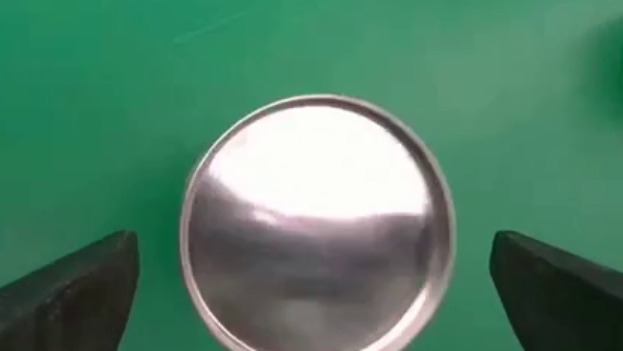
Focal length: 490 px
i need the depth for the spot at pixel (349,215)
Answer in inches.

about 4.8 in

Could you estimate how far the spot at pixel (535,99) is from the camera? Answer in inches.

about 9.6 in

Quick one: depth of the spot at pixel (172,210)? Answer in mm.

about 200 mm

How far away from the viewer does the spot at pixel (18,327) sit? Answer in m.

about 0.062 m

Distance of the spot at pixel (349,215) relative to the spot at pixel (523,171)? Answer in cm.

about 15.2 cm

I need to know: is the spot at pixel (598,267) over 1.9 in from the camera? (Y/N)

Y

